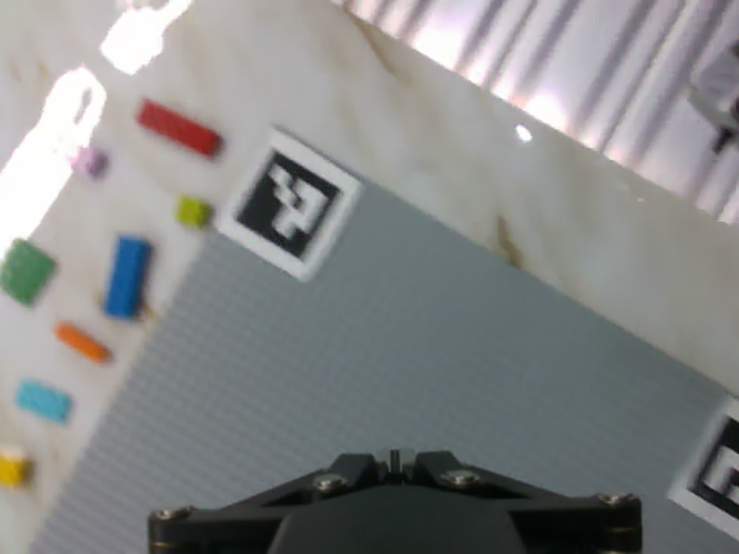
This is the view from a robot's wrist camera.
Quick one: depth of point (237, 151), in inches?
17.1 in
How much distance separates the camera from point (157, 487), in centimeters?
42.7 cm
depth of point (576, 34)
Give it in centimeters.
42.8 cm
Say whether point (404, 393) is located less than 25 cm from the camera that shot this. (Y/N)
N
